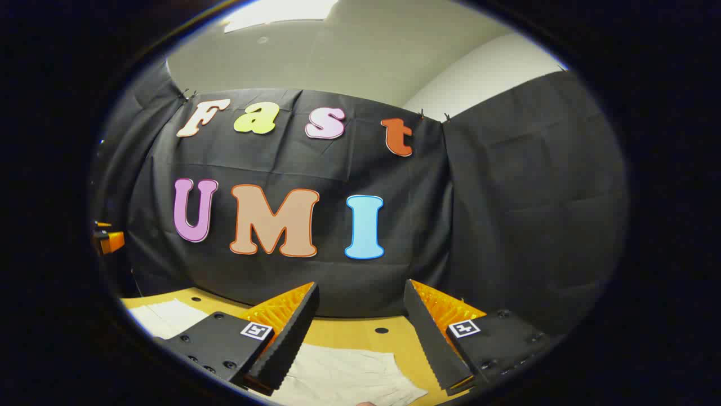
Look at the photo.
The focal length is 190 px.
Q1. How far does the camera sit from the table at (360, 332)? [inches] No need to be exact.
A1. Close to 21 inches.

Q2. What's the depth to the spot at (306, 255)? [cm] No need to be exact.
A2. Approximately 63 centimetres.

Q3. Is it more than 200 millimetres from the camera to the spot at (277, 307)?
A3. Nope

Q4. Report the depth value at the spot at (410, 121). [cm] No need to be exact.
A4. I'd say 90 centimetres.

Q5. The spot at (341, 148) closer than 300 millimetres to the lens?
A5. Nope

